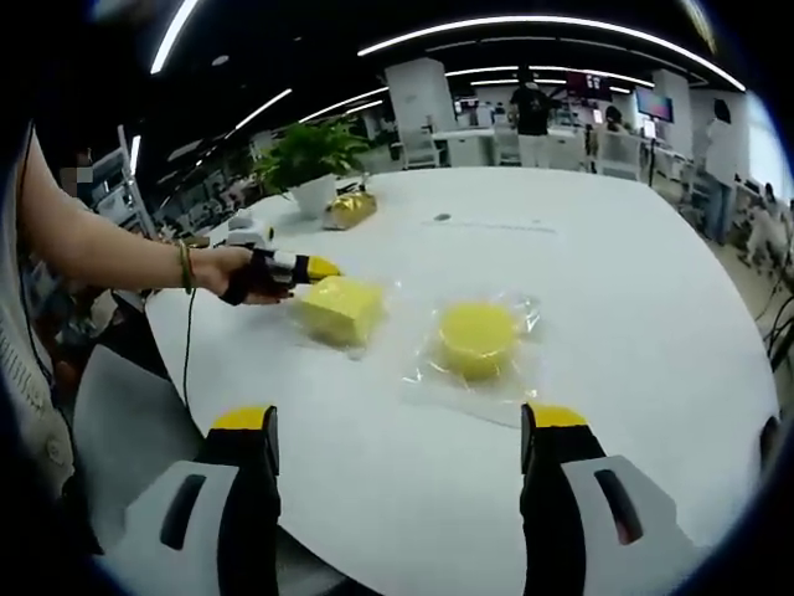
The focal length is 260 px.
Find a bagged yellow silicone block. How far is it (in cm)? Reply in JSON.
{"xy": [340, 311], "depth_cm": 30.3}
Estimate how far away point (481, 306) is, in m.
0.264
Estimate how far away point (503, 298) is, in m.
0.320
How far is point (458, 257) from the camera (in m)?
0.425
